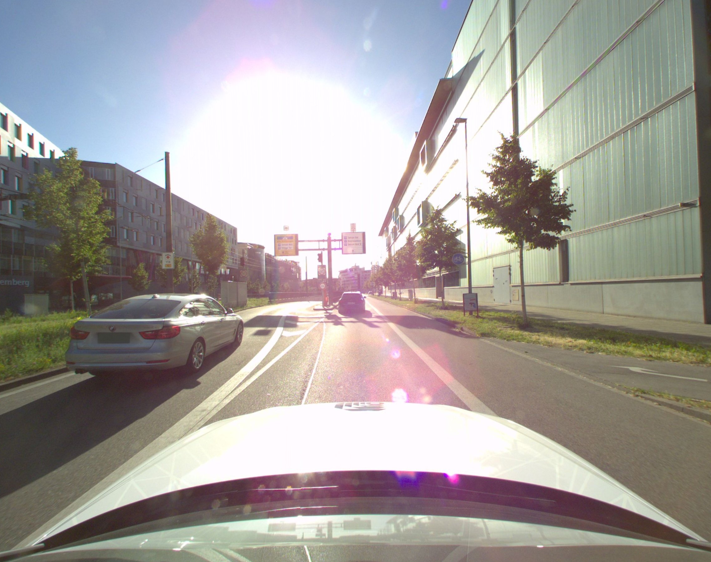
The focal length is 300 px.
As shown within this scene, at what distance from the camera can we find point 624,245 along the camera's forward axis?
1234 centimetres

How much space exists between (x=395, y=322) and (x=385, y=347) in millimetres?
6080

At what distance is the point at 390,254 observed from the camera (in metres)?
49.8

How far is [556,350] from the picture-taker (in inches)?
285

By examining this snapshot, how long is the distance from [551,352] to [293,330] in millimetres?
8182

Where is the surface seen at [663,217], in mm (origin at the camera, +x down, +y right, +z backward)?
(-2219, 10896, -10778)

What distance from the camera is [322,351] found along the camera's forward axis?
24.7 feet

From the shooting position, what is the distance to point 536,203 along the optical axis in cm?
956

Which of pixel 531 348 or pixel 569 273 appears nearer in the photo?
pixel 531 348

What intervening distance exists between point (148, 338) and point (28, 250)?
197 ft

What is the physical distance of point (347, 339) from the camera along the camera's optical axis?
927 cm

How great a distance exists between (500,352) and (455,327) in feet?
15.2

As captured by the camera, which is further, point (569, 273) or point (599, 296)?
point (569, 273)

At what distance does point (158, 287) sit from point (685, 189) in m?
84.3

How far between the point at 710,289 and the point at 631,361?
691 centimetres

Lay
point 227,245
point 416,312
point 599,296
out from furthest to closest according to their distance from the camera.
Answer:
point 227,245 > point 416,312 > point 599,296

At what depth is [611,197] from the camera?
12921 millimetres

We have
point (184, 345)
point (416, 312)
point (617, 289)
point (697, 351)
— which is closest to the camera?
point (184, 345)

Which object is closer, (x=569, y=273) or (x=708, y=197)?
(x=708, y=197)

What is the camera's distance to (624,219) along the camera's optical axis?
12233 millimetres

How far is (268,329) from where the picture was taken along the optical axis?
11709mm

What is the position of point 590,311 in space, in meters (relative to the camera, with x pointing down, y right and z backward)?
(1.38, 10.78, -13.90)

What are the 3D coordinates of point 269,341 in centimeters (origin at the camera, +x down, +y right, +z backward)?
(179, -257, -896)
